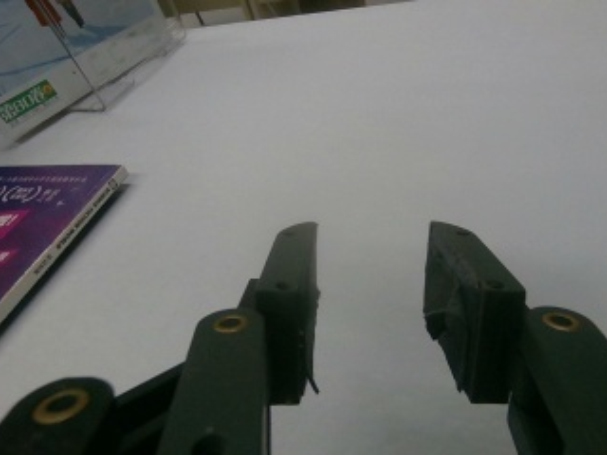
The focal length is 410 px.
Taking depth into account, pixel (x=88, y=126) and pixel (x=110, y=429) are 342 mm apart.
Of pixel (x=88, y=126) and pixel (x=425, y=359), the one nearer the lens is pixel (x=425, y=359).
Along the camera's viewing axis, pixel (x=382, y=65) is 290 mm out.
